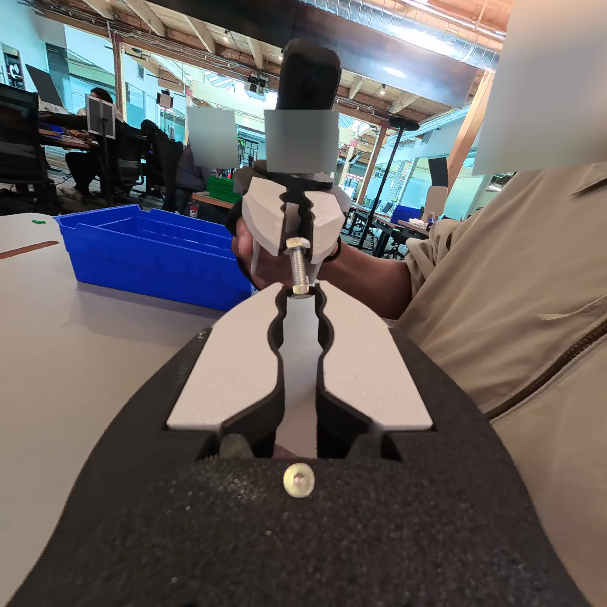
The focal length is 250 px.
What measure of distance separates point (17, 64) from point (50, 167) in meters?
2.463

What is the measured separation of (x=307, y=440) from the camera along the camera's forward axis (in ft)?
0.872

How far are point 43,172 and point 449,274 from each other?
3233 millimetres

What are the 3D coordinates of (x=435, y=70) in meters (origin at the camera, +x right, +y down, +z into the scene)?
(1.727, -3.044, 3.325)

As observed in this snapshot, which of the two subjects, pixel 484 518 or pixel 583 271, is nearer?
pixel 484 518

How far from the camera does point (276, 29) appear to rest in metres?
3.212

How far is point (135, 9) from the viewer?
4483 mm

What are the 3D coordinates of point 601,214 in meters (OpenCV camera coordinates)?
(0.263, -0.078, 0.225)

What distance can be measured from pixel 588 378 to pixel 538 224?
0.547 ft

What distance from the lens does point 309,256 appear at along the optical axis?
0.142 meters

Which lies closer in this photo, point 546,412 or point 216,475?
point 216,475

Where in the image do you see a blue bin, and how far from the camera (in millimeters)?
(148, 259), 395 millimeters

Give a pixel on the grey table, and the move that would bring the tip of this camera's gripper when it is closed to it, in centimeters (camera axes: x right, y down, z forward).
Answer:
[82,361], offset (-24.5, 7.4, 14.0)

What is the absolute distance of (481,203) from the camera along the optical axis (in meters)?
4.456

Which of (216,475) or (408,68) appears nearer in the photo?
(216,475)

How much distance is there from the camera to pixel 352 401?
0.224 feet

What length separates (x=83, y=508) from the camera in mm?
49

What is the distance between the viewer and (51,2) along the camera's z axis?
4736 mm

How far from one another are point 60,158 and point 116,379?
6733mm

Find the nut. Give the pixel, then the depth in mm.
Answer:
[299,290], 132 mm
